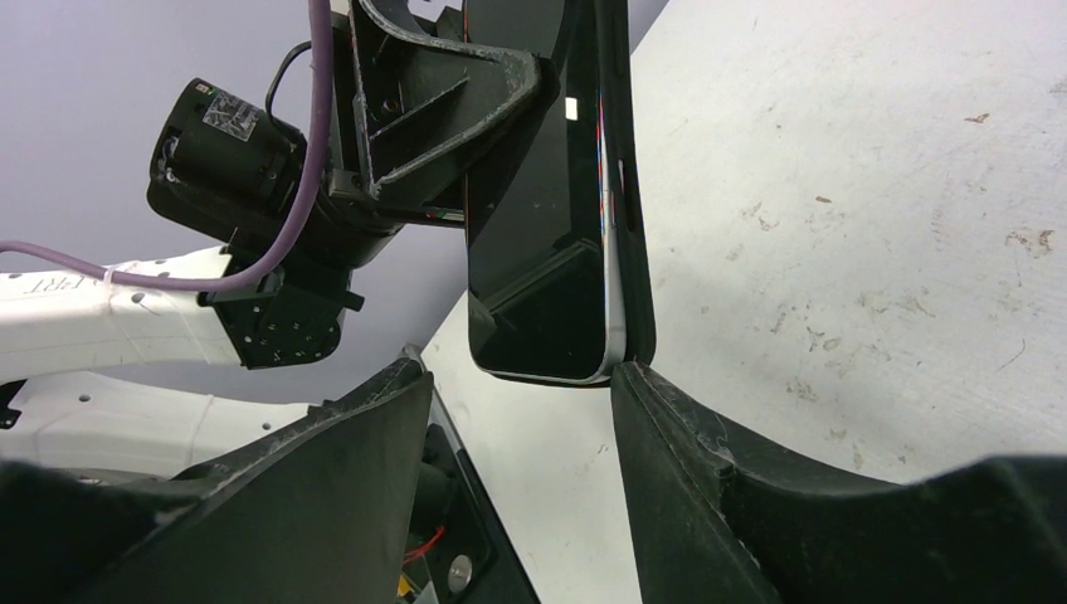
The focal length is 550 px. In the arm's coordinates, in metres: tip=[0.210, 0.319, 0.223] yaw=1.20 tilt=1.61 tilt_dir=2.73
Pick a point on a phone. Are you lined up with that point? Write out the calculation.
Phone: at (546, 301)
Going straight down, the gripper lands at: (561, 392)
Gap right in the picture ~ 0.005 m, ignoring height (the point only appears left of the landing spot because of the viewpoint)
Gap up in the picture ~ 0.025 m
Picture right, in the arm's axes = (cos(yaw), sin(yaw)) = (cos(1.20), sin(1.20)) = (0.362, 0.932)
Picture up, in the arm's axes = (-sin(yaw), cos(yaw)) = (-0.932, 0.362)
Move = gap right * picture right + gap up * picture up = 0.005 * (0.362, 0.932) + 0.025 * (-0.932, 0.362) = (-0.021, 0.014) m
New position = tip + move = (0.210, 0.319) + (-0.021, 0.014) = (0.189, 0.333) m
Length of the move = sqrt((-0.021)**2 + 0.014**2) = 0.025 m
Lined up (within 0.02 m)? 0.025 >= 0.02, so no
